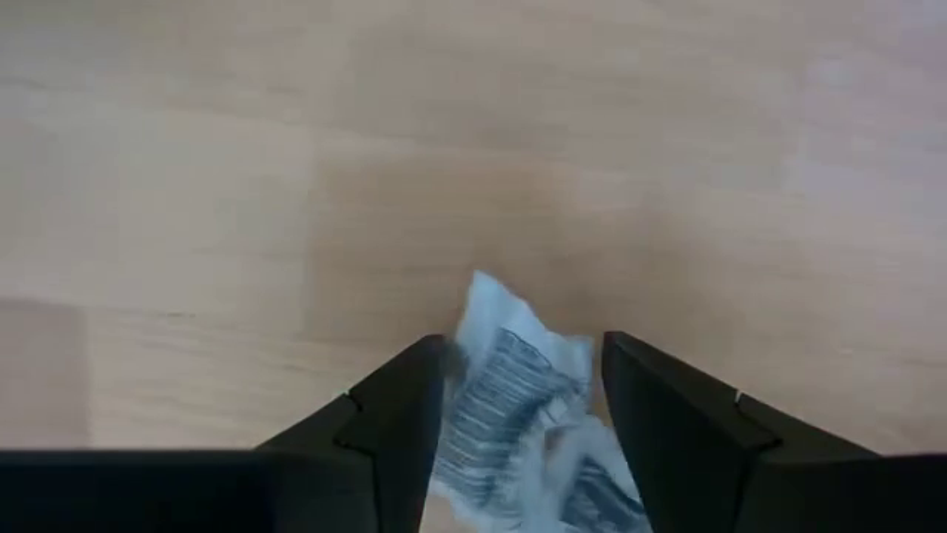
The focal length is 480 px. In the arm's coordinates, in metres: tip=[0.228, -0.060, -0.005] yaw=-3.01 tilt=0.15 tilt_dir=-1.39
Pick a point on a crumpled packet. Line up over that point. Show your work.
Crumpled packet: pixel (509, 388)
Spot straight below the gripper: (522, 350)
Error right in the image ≈ -0.003 m
Error up in the image ≈ -0.007 m
Image right, in the arm's axes = (cos(yaw), sin(yaw)) = (cos(-3.01), sin(-3.01)) = (-0.991, -0.131)
Image up, in the arm's axes = (-sin(yaw), cos(yaw)) = (0.131, -0.991)
Move = error right * image right + error up * image up = -0.003 * (-0.991, -0.131) + (-0.007) * (0.131, -0.991) = (0.002, 0.007) m
Target = tip + move = (0.228, -0.060) + (0.002, 0.007) = (0.230, -0.053) m
Distance to move = sqrt(0.002^2 + 0.007^2) = 0.007 m
Lined up before the move (within 0.02 m)? 0.007 < 0.02, so yes
